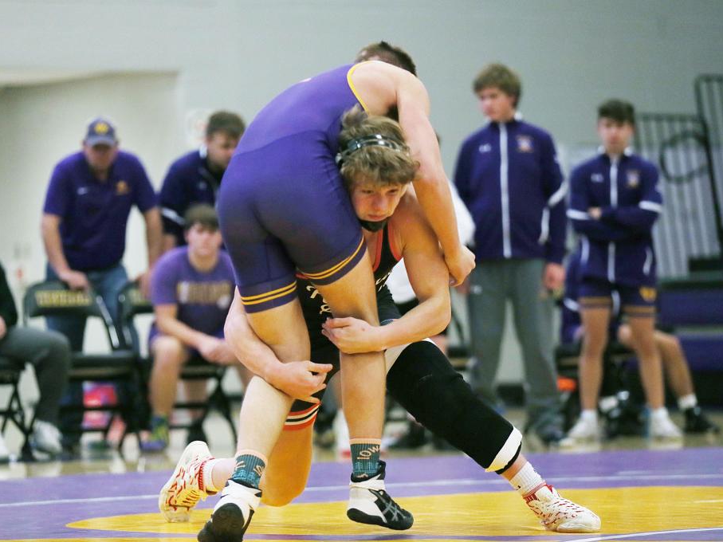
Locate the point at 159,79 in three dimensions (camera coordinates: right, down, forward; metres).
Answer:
(-1.71, -1.62, 21.40)

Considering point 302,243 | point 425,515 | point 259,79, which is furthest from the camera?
point 259,79

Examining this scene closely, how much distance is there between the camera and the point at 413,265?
6582 mm

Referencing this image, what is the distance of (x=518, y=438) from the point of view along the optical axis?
21.2 ft

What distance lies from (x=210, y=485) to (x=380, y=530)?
0.53 metres

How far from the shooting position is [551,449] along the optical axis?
13005mm

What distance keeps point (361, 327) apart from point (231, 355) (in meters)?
7.53

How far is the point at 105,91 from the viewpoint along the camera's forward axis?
890 inches

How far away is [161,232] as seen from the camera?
15527 millimetres

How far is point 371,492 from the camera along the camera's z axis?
631cm

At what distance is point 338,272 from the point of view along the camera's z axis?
6.09m

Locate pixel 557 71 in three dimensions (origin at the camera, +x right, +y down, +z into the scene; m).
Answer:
(1.85, -1.89, 23.90)

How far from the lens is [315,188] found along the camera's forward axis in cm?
596

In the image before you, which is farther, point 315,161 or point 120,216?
point 120,216

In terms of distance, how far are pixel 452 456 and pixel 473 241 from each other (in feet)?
6.86

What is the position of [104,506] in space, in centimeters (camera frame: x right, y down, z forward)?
(-81, 74, 800)

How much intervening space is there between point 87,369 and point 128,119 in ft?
27.6

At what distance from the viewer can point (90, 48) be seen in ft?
66.7

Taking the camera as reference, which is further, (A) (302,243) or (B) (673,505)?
(B) (673,505)

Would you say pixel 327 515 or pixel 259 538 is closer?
pixel 259 538

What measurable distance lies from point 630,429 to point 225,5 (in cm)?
745

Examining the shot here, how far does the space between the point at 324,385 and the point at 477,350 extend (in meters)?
7.62

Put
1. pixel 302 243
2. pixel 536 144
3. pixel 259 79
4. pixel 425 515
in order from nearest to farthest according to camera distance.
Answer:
pixel 302 243, pixel 425 515, pixel 536 144, pixel 259 79
